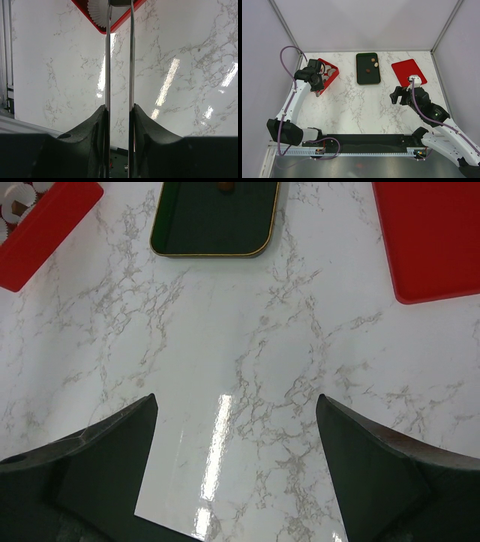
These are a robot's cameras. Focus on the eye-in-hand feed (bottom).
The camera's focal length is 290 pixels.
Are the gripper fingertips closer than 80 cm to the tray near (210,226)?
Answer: Yes
